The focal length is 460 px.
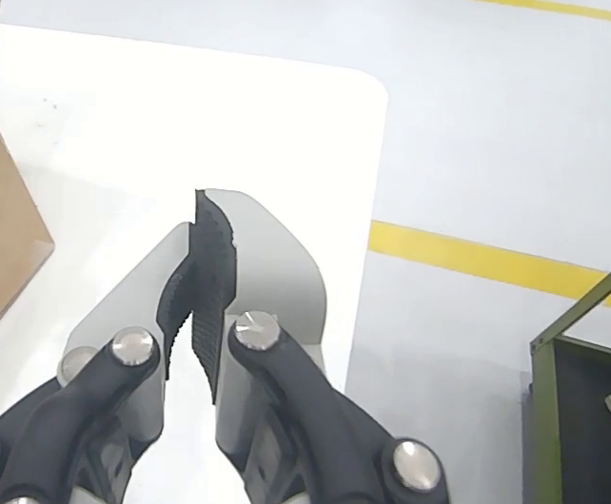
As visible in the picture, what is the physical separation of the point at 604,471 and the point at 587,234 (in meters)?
0.675

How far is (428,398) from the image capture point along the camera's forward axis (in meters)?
1.006

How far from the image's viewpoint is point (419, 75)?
169.7 centimetres

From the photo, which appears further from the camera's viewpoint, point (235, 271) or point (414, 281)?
point (414, 281)

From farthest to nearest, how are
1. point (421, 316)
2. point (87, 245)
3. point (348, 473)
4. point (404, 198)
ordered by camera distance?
point (404, 198)
point (421, 316)
point (87, 245)
point (348, 473)

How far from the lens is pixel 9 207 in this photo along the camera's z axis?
29.6cm

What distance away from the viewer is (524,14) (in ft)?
6.732

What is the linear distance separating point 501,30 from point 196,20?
4.031 ft

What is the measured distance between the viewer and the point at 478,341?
1102mm

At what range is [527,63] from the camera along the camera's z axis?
5.967 feet

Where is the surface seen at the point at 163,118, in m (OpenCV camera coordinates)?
(-0.157, -0.144, 0.475)

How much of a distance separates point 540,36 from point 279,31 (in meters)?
1.035

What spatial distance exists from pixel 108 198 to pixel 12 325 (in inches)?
5.63

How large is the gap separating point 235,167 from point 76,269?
179 mm

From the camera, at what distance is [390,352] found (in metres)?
1.054

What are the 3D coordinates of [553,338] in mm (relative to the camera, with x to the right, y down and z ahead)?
(444, 159, 942)

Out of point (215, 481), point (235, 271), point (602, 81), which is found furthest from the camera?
point (602, 81)

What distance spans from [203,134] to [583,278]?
3.645 feet

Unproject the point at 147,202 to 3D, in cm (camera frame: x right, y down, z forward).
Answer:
(-14.9, -4.4, 40.5)

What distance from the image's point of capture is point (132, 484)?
270 millimetres

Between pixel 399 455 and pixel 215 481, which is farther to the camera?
pixel 215 481

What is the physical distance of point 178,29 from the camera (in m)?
1.744

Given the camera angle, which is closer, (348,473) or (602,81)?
(348,473)
